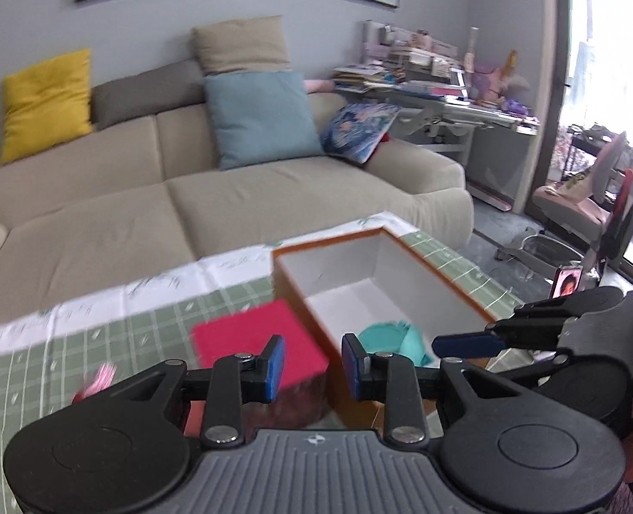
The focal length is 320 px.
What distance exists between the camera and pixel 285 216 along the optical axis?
31.36 inches

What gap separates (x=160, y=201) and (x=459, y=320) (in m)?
0.858

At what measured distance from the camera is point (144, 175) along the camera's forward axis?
40.92 inches

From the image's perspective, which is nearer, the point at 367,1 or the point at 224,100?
the point at 224,100

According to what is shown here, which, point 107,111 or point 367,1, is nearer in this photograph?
point 107,111

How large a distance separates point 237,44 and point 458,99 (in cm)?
95.9

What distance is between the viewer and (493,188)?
79.23 inches

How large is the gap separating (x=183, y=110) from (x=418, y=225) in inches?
38.30

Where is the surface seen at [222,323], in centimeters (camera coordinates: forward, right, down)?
(33.0, -10.2, 7.1)

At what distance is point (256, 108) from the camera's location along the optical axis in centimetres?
109.2

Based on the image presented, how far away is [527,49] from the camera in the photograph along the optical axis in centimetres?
137.7

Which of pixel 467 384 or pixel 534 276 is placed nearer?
pixel 467 384

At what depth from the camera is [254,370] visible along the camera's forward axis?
3.93 inches

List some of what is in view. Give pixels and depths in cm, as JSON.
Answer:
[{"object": "red-topped box", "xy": [255, 340], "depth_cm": 31.3}]

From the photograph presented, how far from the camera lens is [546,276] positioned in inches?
46.75

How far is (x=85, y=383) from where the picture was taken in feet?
1.148

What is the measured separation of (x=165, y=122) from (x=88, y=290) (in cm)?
79.7

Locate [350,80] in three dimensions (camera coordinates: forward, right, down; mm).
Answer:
(1389, 166, -872)
